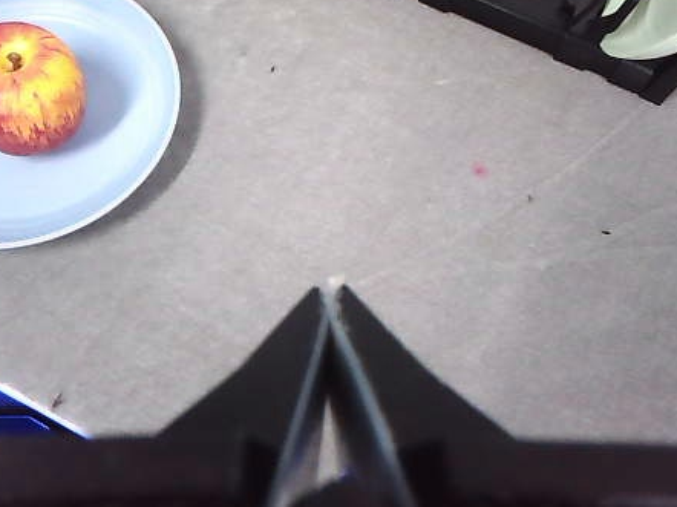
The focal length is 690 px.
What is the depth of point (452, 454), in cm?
5.7
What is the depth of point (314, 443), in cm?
10.9
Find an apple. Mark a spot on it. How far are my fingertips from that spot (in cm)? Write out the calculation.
Where the fingertips would meet: pixel (331, 304), depth ≈ 13.4 cm
Apple: pixel (16, 77), depth ≈ 37.9 cm
Ahead = object depth − fingertip depth = 37.9 − 13.4 = 24.5 cm
Right of the fingertips ≈ -17.3 cm
Down from the fingertips ≈ -7.7 cm
Distance = √(ahead² + right² + down²) = √(24.5² + (-17.3)² + (-7.7)²) = 31.0 cm
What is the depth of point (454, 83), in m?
0.494
